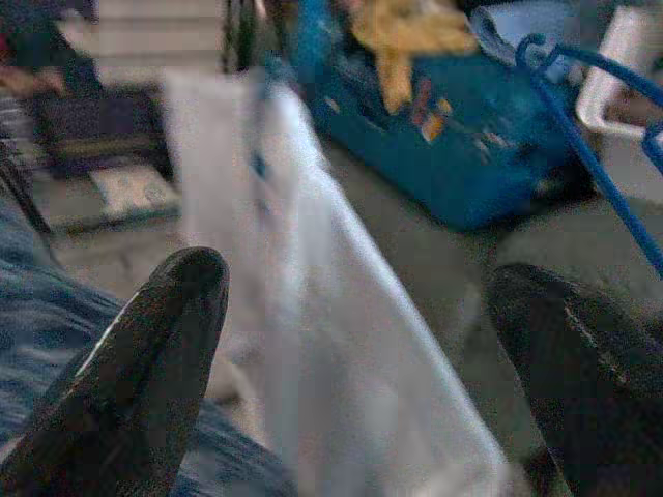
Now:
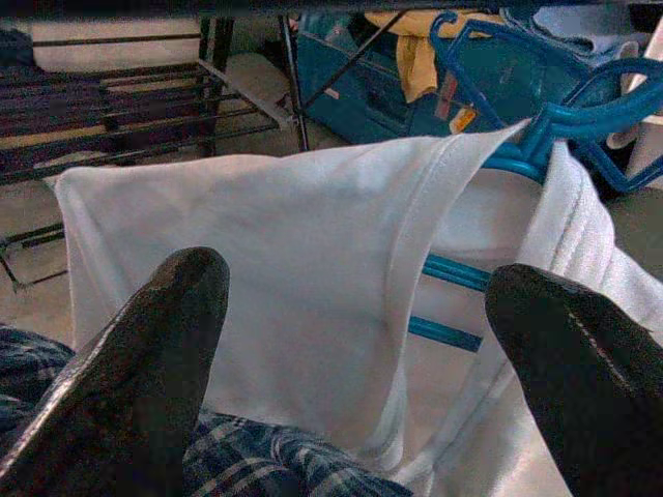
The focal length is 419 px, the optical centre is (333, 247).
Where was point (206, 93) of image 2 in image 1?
hidden
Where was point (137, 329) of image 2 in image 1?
on the gripper
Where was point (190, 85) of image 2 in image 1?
hidden
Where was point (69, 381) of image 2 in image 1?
on the gripper
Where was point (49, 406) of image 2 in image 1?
on the gripper
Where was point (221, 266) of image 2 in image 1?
on the gripper
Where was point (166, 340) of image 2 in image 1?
on the gripper
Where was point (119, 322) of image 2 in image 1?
on the gripper
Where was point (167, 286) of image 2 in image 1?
on the gripper
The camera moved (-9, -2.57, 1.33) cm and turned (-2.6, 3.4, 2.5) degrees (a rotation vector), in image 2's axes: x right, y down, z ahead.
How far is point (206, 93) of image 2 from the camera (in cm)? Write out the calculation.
Same point in image 1: hidden, so can't triangulate
Depth ≈ 95.5 cm
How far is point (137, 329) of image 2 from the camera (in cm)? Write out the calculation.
Same point in image 1: it moves with the camera, so can't triangulate
Depth ≈ 6.5 cm
